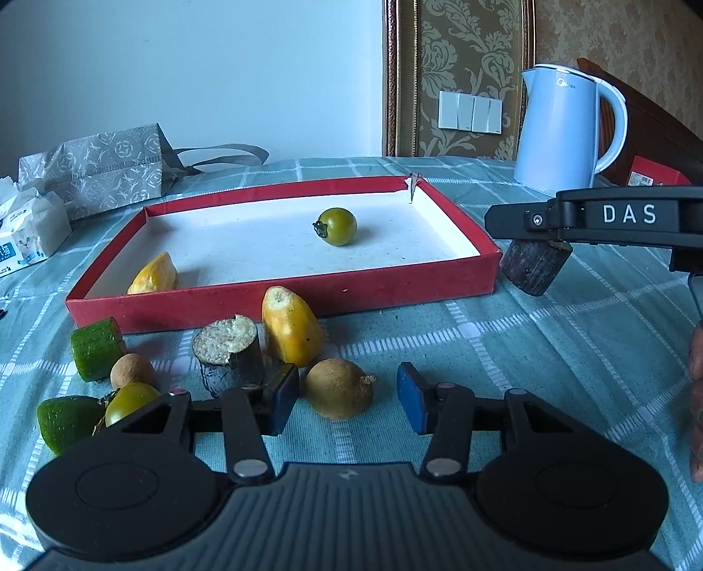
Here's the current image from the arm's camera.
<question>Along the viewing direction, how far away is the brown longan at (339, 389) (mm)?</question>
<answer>141 millimeters</answer>
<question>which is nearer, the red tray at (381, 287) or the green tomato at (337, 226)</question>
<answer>The red tray</answer>
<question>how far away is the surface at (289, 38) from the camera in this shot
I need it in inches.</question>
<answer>22.1 inches</answer>
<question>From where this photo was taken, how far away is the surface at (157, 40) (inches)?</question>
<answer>19.0 inches</answer>
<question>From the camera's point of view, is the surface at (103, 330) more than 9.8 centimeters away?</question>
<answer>Yes</answer>
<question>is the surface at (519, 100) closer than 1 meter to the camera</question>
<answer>Yes</answer>
